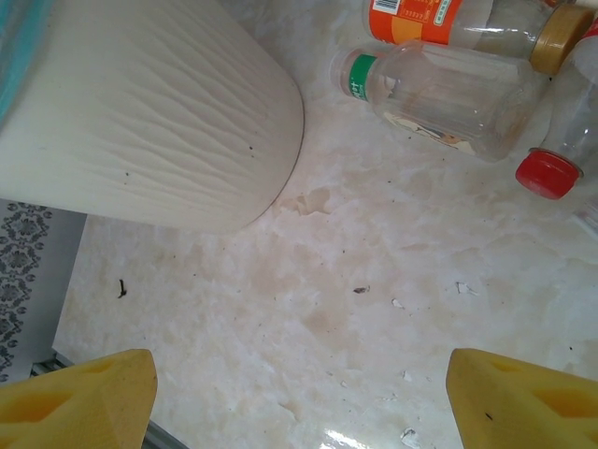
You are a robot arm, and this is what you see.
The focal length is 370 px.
Operator: Which direction, left or right, aligns the end effector with the red cap @ <547, 173>?
Robot: right
Operator: Ignoring left-right and up-down, how far ahead of the fingers along the approach axis is the red cap @ <547, 173> (inches)? Leave out the unit.
Robot: 5.3
